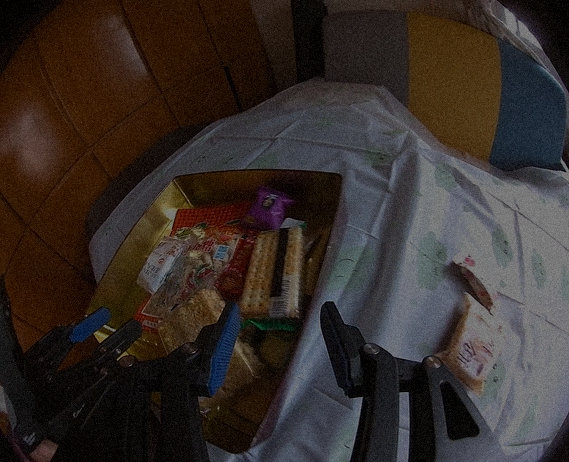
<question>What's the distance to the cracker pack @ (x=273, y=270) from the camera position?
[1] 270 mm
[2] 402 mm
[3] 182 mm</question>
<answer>3</answer>
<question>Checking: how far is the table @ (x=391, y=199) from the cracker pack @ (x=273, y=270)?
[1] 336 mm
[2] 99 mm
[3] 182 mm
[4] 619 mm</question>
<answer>3</answer>
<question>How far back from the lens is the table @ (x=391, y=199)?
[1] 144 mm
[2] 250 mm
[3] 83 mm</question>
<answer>2</answer>
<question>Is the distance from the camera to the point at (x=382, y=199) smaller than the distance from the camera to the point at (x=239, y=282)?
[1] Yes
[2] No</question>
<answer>2</answer>
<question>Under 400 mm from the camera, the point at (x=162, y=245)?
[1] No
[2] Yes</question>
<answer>2</answer>
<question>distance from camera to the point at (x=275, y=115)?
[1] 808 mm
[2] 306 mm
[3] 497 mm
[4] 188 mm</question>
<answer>3</answer>
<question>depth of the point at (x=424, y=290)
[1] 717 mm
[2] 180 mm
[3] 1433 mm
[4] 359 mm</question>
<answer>2</answer>
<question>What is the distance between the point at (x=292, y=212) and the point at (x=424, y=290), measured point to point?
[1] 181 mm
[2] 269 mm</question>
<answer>1</answer>
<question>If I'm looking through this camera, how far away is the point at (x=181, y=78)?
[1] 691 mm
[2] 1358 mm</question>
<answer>1</answer>
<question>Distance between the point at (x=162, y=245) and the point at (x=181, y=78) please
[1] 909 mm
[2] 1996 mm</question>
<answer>1</answer>
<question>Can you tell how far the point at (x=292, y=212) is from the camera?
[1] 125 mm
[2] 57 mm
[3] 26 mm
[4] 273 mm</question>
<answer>4</answer>
